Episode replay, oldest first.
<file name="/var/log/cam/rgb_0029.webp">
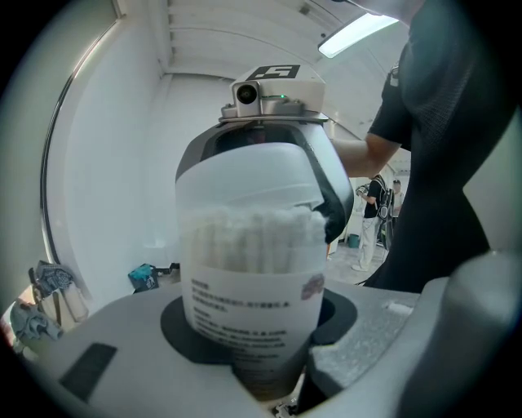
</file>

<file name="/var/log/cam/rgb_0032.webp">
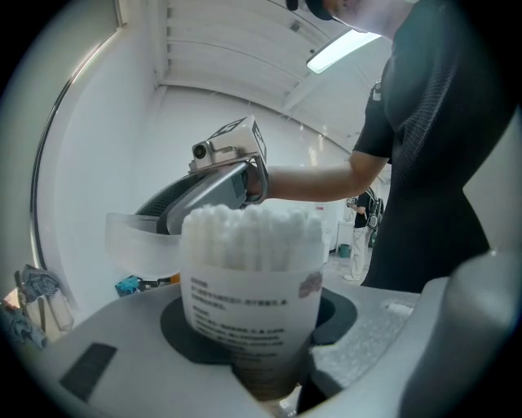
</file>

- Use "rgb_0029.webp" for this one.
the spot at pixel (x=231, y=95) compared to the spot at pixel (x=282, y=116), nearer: the spot at pixel (x=282, y=116)
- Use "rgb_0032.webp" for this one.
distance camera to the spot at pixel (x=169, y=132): 123cm
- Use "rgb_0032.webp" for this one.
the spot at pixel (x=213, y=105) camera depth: 143cm
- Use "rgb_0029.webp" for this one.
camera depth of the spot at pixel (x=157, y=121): 109cm
